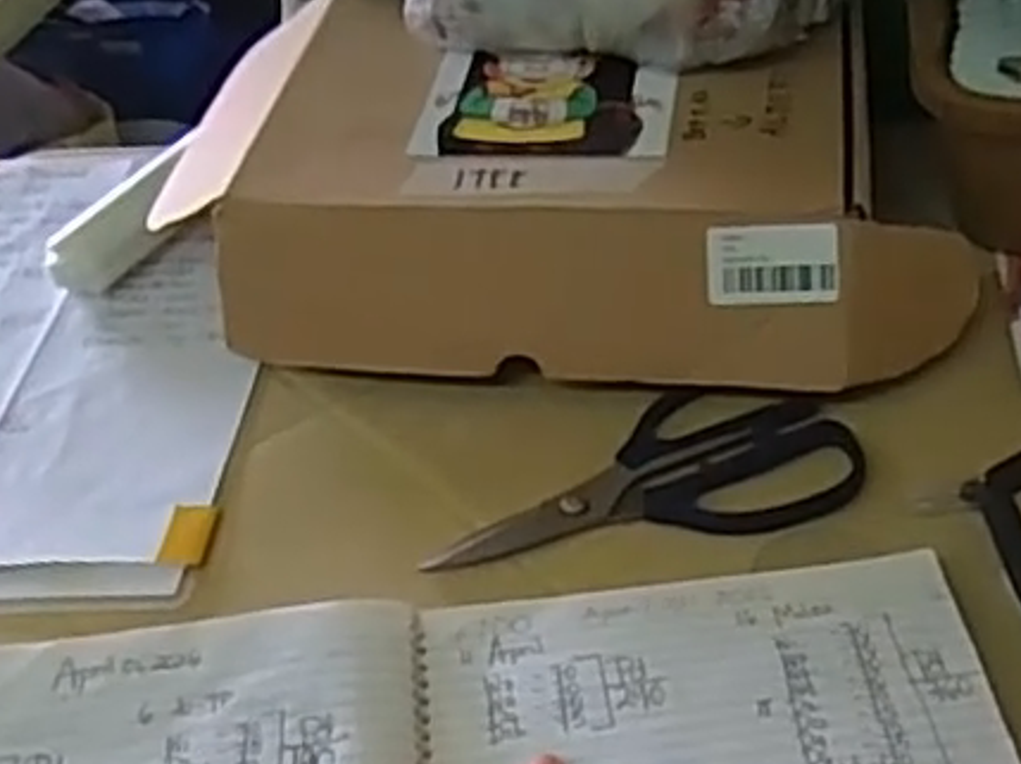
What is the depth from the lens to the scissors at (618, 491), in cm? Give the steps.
Edge pixels: (451, 545), (855, 497)
Physical span across the line of sight ≈ 15.5 cm
Span in pixels = √((855 - 451)² + (545 - 497)²) = 407 px
Focal length ≈ 1380 px
Depth = focal length · physical span / span in pixels = 1380 · 15.5 / 407 = 52.6 cm
